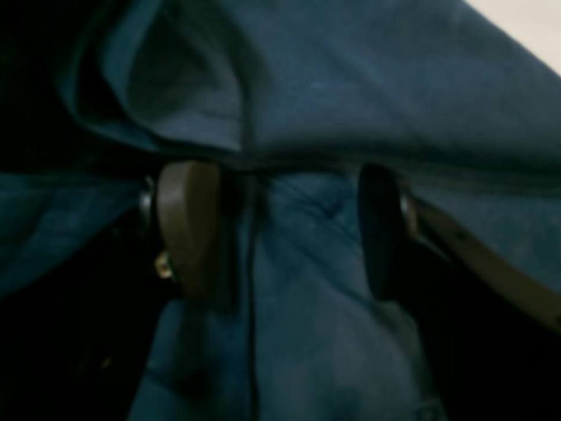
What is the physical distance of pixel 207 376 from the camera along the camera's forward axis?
11.4 cm

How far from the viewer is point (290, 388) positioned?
0.383 feet

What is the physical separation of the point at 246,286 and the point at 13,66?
0.10 meters

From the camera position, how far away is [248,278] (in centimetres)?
11.3

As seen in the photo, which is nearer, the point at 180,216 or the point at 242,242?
the point at 180,216

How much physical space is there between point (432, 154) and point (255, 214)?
0.213 ft

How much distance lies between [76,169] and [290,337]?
0.09 metres

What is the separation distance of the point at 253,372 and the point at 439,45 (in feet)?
0.43

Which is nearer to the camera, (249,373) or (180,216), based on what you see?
(180,216)

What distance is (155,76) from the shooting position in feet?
0.32

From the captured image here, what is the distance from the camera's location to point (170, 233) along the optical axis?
8.2cm

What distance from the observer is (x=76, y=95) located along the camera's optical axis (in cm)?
9.6

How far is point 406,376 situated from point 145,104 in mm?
131

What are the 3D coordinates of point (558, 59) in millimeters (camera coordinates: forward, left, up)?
(127, -114, 62)

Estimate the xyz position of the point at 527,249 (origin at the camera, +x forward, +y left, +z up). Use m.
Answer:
(0.123, -0.097, -0.015)

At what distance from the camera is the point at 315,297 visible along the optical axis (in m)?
0.12

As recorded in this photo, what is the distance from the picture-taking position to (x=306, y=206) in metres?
0.11

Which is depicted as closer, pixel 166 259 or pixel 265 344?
pixel 166 259

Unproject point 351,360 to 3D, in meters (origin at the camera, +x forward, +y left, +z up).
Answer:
(0.117, -0.026, -0.055)

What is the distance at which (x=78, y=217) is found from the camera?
104 millimetres
